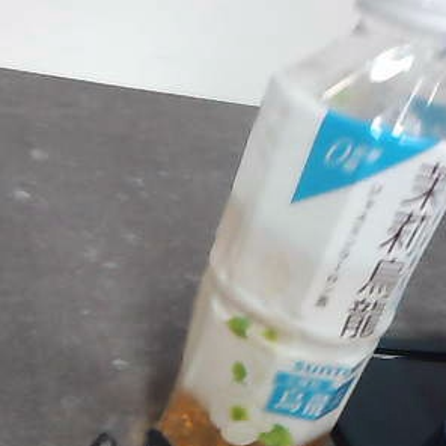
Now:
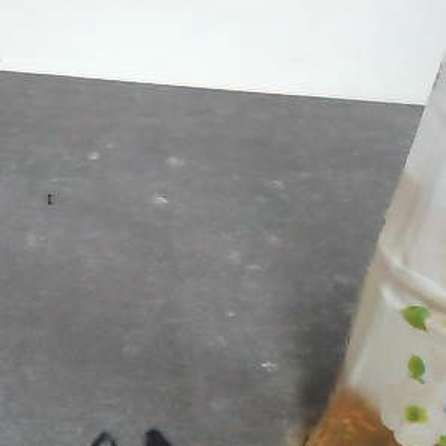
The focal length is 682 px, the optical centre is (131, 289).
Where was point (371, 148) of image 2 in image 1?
[227, 149]
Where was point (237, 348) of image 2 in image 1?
[89, 347]
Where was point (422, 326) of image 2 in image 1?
[244, 335]
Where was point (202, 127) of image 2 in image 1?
[67, 120]
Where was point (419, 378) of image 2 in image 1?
[242, 382]
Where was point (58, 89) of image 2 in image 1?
out of view
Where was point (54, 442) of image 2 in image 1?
out of view
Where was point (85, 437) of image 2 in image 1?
out of view
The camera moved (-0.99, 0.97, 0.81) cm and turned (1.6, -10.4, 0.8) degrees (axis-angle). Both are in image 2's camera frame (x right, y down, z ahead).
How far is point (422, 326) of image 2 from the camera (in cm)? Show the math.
Match in image 1: (244, 335)
Lens distortion: small
Corrected for the turn = (244, 335) rotated by (-1.6, 10.4, -0.8) degrees = (378, 354)
Parallax in x = 378 - 422 = -44 px
Pixels from centre = 378 - 131 = 247 px
Depth = (focal length * move right - pixels from centre * move ahead) / parallax = (682 * (-0.99) - 247 * 0.81) / (-44) = (-675.18 - 200.07) / (-44) = -875.25 / (-44) = 19.9 cm
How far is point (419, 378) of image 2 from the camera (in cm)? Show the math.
Match in image 1: (242, 382)
Lens distortion: small
Corrected for the turn = (242, 382) rotated by (-1.6, 10.4, -0.8) degrees = (377, 404)
Parallax in x = 377 - 419 = -42 px
Pixels from centre = 377 - 131 = 246 px
Depth = (focal length * move right - pixels from centre * move ahead) / parallax = (682 * (-0.99) - 246 * 0.81) / (-42) = (-675.18 - 199.26) / (-42) = -874.44 / (-42) = 20.8 cm
